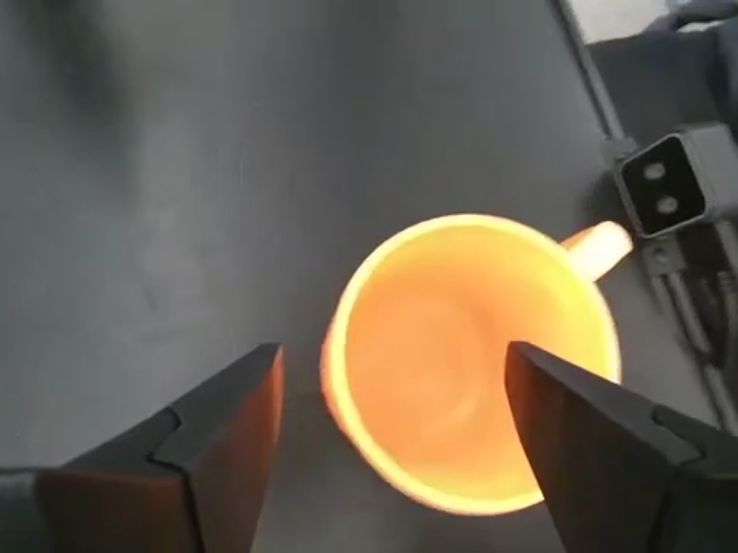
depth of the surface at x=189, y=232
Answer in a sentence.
Relative to the camera, the surface at x=189, y=232 sits at a depth of 22.0 centimeters.
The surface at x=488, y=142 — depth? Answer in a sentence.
The z-distance from the camera to the surface at x=488, y=142 is 25.5 centimeters.
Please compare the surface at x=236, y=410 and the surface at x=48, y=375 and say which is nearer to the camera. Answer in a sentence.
Of the surface at x=236, y=410 and the surface at x=48, y=375, nearest the camera position is the surface at x=236, y=410.
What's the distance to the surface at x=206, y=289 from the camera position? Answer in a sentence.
Along the camera's viewing axis, the surface at x=206, y=289 is 21.6 centimeters out.
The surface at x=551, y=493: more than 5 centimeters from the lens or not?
Yes
